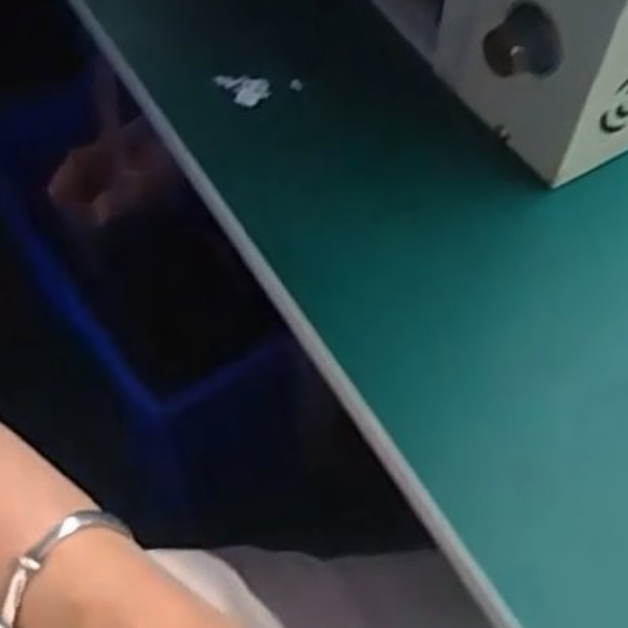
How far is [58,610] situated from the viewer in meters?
0.334

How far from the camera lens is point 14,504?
0.364 metres

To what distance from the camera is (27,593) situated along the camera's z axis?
34.1 cm

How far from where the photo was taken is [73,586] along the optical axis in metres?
0.336

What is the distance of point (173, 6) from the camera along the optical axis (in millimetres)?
627

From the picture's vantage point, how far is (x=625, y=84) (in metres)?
0.433
